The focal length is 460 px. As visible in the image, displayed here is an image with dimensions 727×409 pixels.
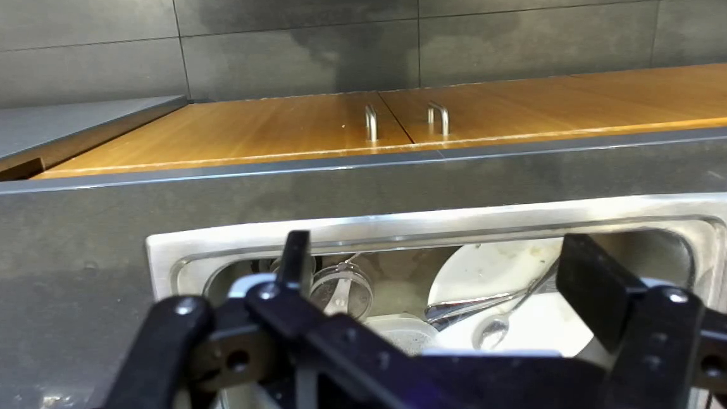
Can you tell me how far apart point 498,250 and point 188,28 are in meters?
0.990

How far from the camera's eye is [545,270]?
577 millimetres

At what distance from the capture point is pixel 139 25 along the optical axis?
1156 millimetres

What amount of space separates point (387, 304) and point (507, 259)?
6.37 inches

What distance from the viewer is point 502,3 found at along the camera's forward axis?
3.865 feet

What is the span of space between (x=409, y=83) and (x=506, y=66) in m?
0.259

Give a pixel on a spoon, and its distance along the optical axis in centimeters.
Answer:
(492, 333), 59.7 centimeters

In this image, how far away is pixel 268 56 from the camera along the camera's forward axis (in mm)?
1194

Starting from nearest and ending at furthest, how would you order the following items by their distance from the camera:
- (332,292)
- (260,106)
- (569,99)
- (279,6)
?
(332,292) → (569,99) → (260,106) → (279,6)

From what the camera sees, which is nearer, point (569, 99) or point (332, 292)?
point (332, 292)

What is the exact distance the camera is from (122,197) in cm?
40.2

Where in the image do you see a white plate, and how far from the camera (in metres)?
(493, 266), 0.575 metres

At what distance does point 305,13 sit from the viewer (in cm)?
116.6

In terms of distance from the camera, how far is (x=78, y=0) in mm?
1131

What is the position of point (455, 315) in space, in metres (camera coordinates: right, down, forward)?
(0.114, 0.138, 0.581)

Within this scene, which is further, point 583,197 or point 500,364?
point 583,197

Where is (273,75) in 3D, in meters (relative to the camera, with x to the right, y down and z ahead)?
(-0.238, -0.340, 1.209)

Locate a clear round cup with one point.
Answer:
[344,292]

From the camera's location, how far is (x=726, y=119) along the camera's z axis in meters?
0.565

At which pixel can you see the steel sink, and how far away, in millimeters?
(452, 221), 419 millimeters

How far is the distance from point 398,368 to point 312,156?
0.472m
